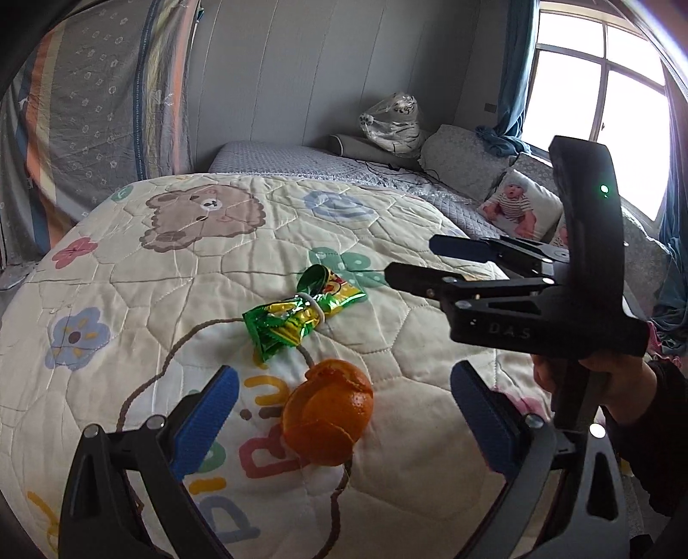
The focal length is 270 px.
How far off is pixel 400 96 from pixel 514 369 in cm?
195.2

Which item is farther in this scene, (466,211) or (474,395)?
(466,211)

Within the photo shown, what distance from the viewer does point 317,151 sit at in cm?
163.6

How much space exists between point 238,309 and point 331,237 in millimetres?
171

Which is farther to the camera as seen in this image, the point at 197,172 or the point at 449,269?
the point at 197,172

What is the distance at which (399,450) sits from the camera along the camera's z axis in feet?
0.455

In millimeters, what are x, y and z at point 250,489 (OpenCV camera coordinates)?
(-50, 104, 104)

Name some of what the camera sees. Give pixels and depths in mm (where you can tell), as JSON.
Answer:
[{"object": "orange peel", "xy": [329, 415], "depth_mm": 124}, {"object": "window", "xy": [602, 86]}, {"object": "foil wrapper", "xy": [297, 316], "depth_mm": 192}, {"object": "quilt", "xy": [387, 215], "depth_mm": 425}]

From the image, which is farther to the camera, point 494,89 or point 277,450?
point 494,89

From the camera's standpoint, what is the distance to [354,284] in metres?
0.269

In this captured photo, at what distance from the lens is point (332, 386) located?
0.458 feet

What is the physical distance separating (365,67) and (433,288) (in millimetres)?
2188

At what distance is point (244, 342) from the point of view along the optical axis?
18.6 centimetres

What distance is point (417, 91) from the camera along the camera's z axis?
67.92 inches

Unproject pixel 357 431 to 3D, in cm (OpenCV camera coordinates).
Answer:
(0.7, 7.4, 12.6)

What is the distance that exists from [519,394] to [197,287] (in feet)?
1.001

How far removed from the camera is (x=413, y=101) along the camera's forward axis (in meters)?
1.506

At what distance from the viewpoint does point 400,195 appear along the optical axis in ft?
1.711
